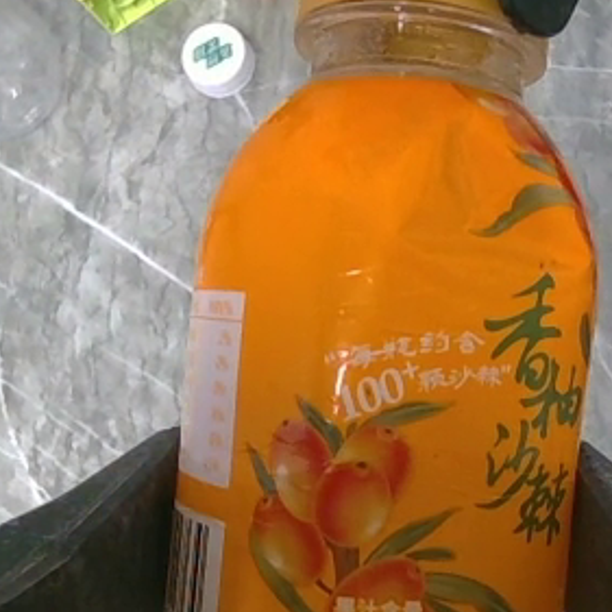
**Question:** camera to the white cap distance pls
(Unit: cm)
**Answer:** roughly 36.9 centimeters

**Question:** The white cap — how wide is it in reality? (Unit: cm)
**Answer:** roughly 3.2 centimeters

